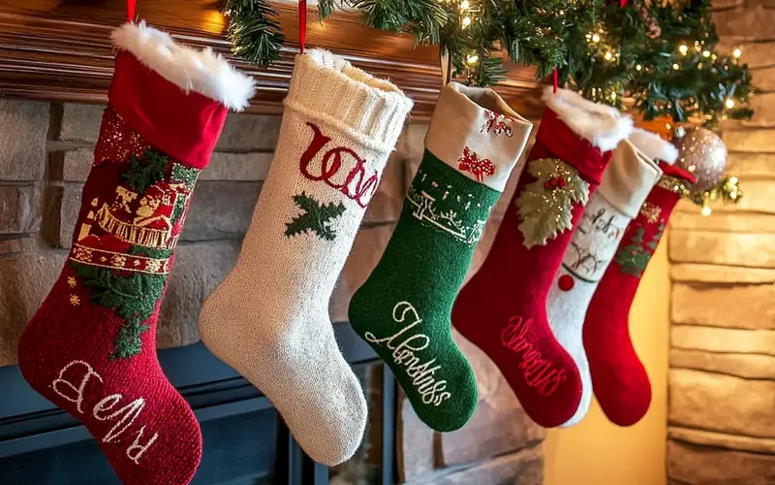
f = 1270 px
nearer the camera? the hanging bauble seen at x=701, y=157 or the white fur cuff seen at x=186, y=65
white fur cuff
What is the maximum extent of the christmas stocking seen at x=307, y=251, in centimetres? A rough figure will do. Number only.
46
Whats the length of the white fur cuff seen at x=186, y=65
Use centimetres. A rough figure will do. Number only.
16
Could you tell me whether the hanging bauble seen at x=701, y=157 would fit into a gap 18 cm wide? True or false?
True
What's the 3D distance the knitted cuff seen at x=348, y=99 to the white fur cuff seen at x=186, y=65, in centimetres? A rough figure will do. Number only.
19
